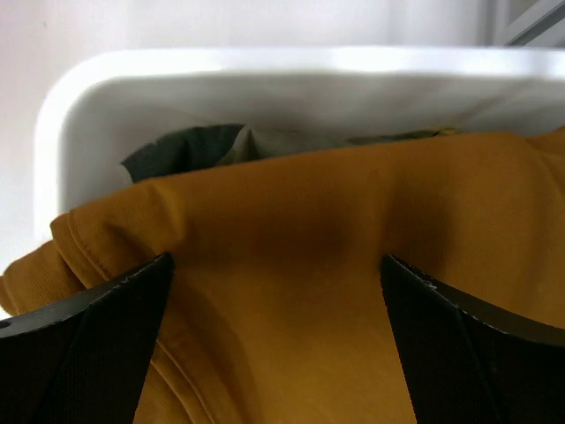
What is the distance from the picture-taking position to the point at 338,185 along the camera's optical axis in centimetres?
14.4

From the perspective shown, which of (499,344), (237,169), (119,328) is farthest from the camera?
(237,169)

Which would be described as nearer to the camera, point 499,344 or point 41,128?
point 499,344

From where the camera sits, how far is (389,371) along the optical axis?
5.93 inches

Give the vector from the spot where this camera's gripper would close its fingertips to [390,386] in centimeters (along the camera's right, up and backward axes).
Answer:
(5.1, -5.5, -0.2)

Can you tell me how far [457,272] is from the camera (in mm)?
147

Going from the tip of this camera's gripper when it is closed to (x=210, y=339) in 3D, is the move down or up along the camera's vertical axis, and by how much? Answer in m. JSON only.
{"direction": "down", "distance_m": 0.032}

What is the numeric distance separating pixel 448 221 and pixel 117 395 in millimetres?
138

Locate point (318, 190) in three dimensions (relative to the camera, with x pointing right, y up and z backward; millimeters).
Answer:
(15, 10, -143)

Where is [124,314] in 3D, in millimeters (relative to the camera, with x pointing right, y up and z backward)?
(-48, -31, -106)

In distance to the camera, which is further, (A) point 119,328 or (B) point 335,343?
(B) point 335,343

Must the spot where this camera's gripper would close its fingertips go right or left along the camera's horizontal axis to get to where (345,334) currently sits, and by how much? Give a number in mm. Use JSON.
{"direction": "right", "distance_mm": 31}

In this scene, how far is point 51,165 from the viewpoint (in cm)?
15.5

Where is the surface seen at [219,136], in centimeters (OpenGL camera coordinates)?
(-3.3, 4.1, -18.1)

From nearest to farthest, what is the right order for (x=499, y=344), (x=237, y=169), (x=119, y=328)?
(x=499, y=344) → (x=119, y=328) → (x=237, y=169)

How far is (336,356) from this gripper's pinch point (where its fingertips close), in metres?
0.049

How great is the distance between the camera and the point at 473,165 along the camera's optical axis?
0.495 feet

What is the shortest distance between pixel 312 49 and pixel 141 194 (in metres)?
0.093

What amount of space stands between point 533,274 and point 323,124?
0.397 ft

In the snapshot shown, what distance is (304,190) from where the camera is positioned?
142 mm

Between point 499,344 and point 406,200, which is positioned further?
point 406,200

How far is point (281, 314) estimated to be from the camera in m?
0.147

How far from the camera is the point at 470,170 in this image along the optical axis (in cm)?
15.0

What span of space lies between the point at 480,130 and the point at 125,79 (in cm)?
17.5

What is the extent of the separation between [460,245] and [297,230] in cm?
7.0

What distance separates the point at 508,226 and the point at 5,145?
0.418 m

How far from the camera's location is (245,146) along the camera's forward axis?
0.182 m
